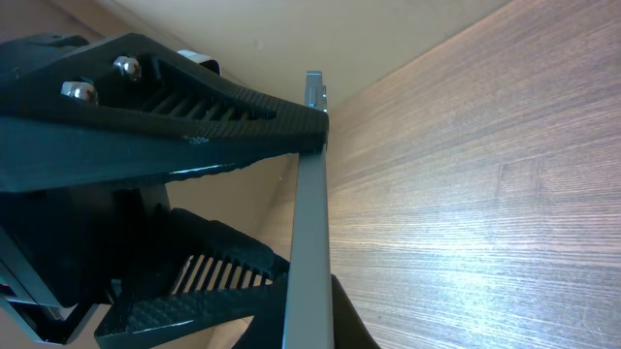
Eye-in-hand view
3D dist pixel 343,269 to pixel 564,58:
36.5 centimetres
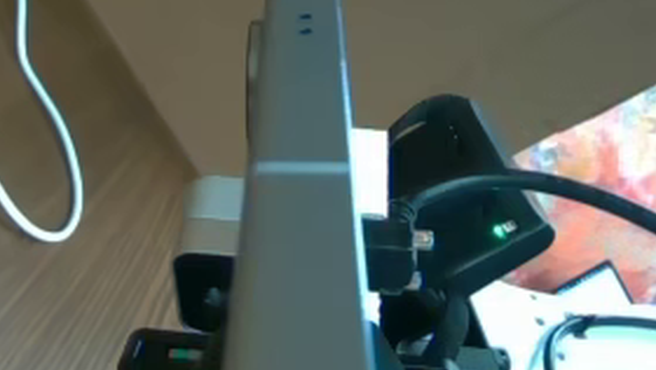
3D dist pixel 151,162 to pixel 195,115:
11.6 centimetres
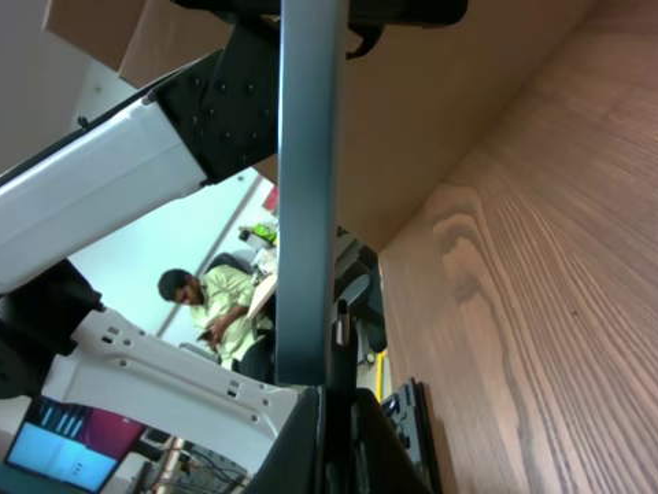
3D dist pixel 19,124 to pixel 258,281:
142.5 centimetres
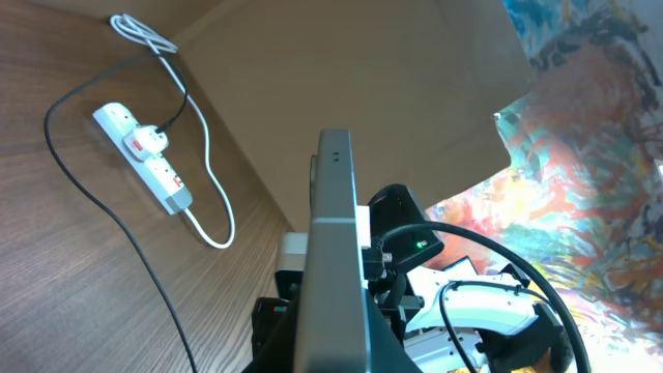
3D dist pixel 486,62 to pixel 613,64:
184.0 centimetres
